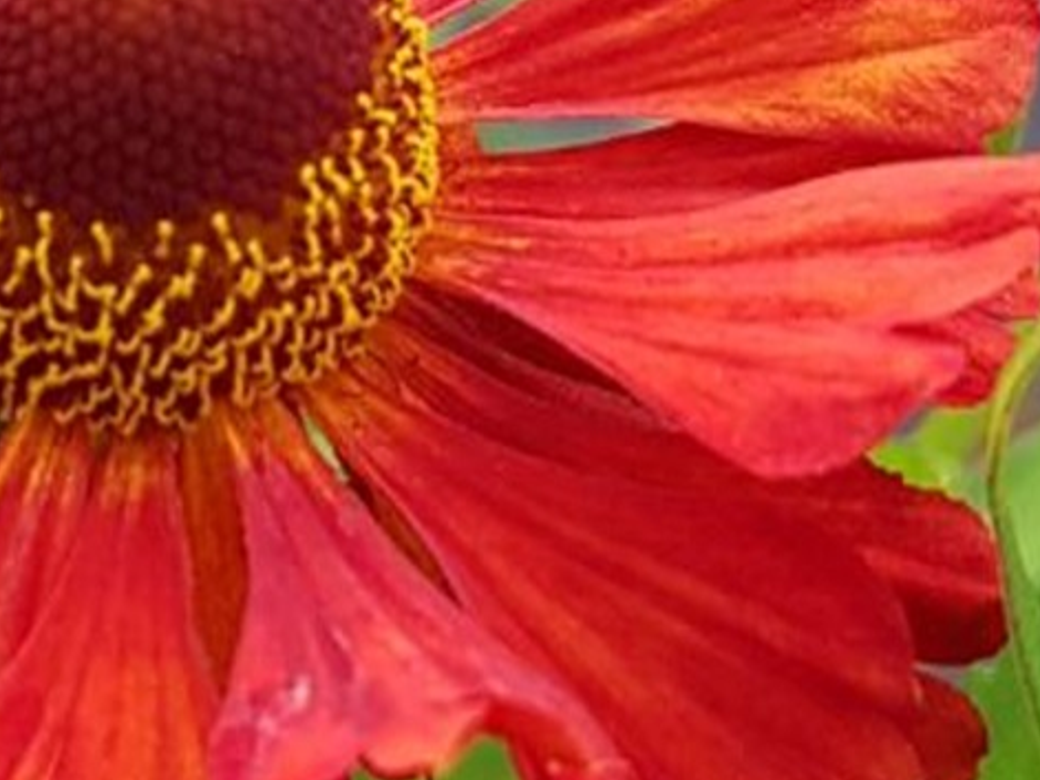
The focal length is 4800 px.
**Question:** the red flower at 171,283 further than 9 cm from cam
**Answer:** yes

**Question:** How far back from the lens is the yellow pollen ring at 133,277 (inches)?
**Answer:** about 5.2 in

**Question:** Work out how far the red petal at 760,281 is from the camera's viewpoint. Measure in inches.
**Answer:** about 4.9 in

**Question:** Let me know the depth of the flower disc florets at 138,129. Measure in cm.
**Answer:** about 13.2 cm

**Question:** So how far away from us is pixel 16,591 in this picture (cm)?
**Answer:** about 12.8 cm

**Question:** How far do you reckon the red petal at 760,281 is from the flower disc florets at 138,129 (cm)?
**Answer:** about 1.8 cm

